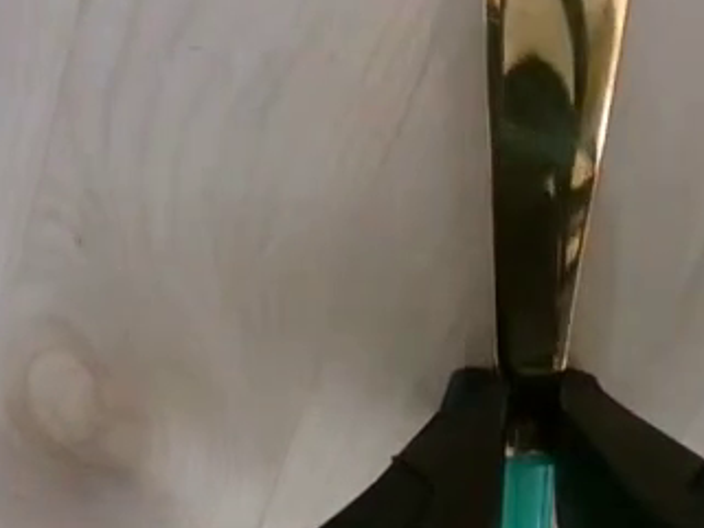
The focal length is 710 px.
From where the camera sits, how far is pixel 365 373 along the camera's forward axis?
0.109 meters

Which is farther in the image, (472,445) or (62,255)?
(62,255)

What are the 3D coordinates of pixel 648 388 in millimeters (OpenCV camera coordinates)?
(46, 20, 106)

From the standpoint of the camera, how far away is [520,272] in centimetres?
9.7

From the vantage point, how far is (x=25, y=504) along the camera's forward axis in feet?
0.391

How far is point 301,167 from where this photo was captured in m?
0.102

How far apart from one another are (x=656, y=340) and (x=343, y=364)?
4.8cm

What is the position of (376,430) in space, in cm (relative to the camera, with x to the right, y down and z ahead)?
(0.4, 2.6, 11.1)

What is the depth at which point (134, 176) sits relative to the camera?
0.105m

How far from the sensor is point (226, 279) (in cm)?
10.7

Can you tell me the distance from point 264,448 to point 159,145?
0.159 ft

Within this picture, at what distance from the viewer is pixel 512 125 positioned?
0.092 metres

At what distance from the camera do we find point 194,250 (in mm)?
106

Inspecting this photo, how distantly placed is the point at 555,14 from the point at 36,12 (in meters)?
0.068

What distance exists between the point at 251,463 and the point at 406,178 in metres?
0.052

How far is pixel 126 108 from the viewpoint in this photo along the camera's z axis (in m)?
0.102

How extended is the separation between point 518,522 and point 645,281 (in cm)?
4.1

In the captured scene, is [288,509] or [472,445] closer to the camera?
[472,445]

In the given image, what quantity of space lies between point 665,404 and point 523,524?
1.15 inches

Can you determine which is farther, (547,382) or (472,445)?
(547,382)

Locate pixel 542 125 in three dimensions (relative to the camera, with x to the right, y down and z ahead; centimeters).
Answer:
(2.5, -1.8, 9.1)
